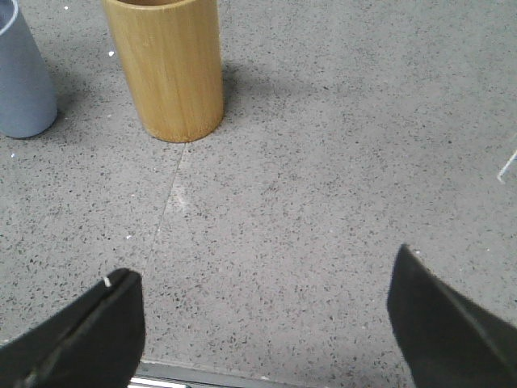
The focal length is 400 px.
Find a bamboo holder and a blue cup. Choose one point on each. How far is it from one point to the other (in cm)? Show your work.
Bamboo holder: pixel (169, 65), depth: about 29.0 cm
Blue cup: pixel (23, 82), depth: about 32.0 cm
Offset across the image: about 12.3 cm
Depth offset = 32.0 - 29.0 = 3.0 cm
Straight-line distance = sqrt(offset across the image^2 + depth offset^2) = sqrt(12.3^2 + 3.0^2) = 12.7 cm
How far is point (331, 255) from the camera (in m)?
0.299
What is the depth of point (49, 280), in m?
0.289
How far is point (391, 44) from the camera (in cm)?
44.0
